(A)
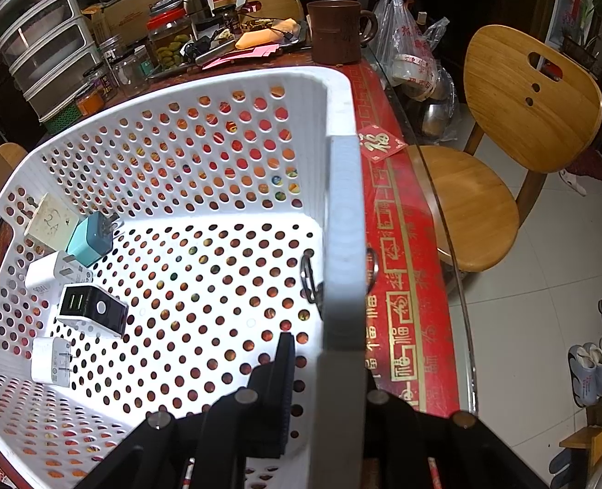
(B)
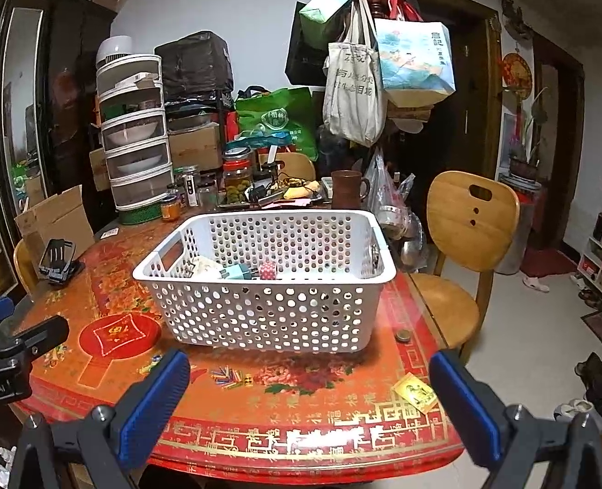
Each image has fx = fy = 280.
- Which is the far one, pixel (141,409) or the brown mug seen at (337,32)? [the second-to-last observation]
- Probably the brown mug seen at (337,32).
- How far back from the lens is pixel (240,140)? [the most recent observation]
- Somewhere near 131.0 centimeters.
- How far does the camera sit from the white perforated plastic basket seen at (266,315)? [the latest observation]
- Somewhere near 30.2 centimeters.
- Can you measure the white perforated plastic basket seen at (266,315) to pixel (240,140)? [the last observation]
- About 119.8 centimeters.
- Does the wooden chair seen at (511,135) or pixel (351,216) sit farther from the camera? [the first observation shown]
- I'd go with the wooden chair seen at (511,135).
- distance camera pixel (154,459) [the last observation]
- Approximately 21.2 centimeters.
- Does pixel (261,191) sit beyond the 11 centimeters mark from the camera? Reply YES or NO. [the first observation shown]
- YES
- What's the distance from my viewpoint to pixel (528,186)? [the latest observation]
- Its depth is about 155.9 centimeters.
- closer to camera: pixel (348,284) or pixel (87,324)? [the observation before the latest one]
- Should be pixel (348,284).
